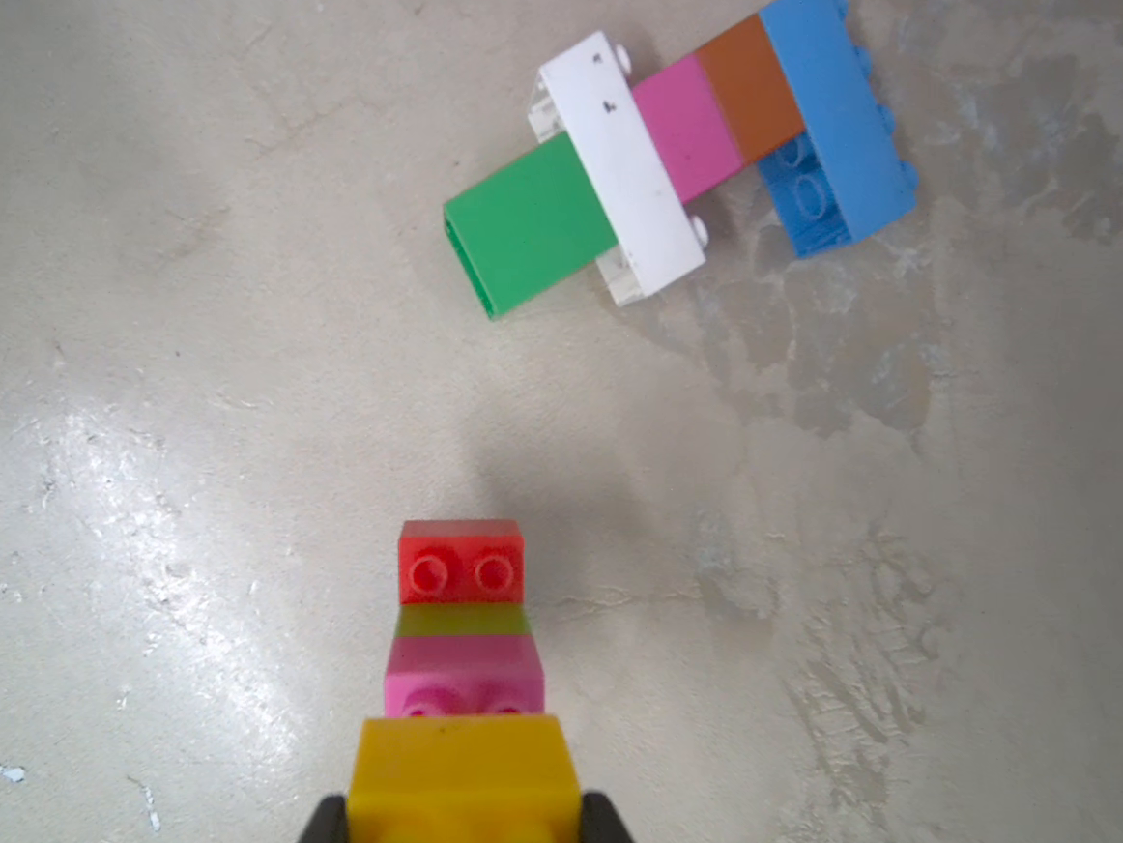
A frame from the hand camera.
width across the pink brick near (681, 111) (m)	0.02
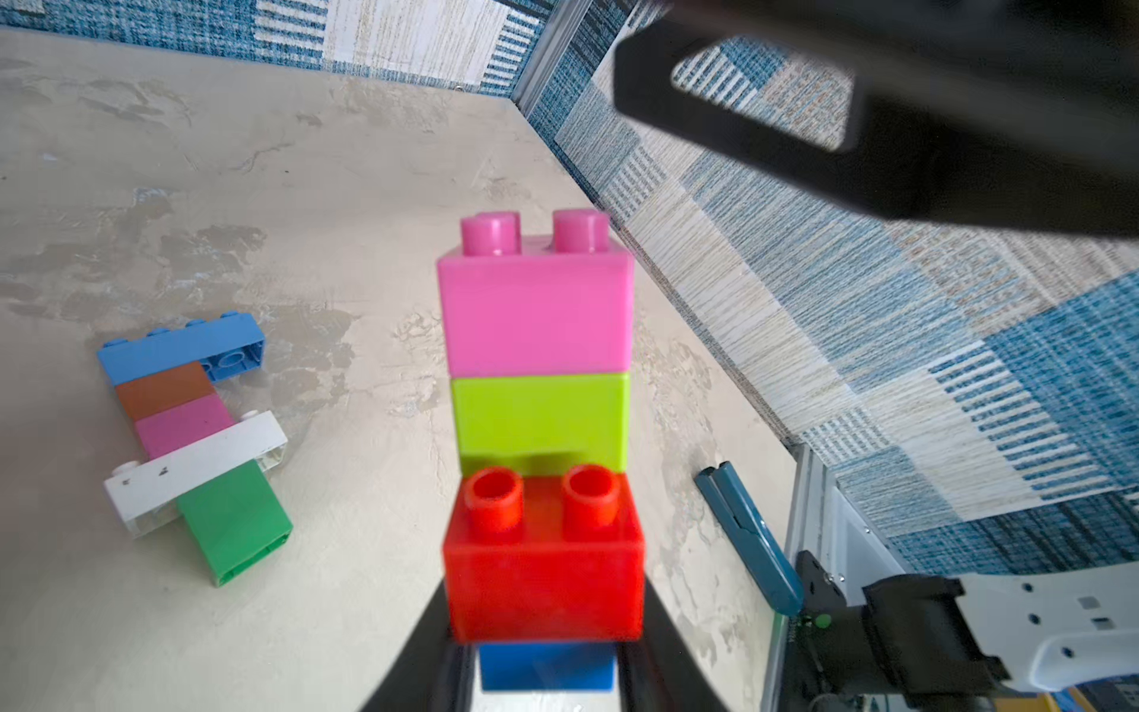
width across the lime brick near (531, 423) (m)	0.02
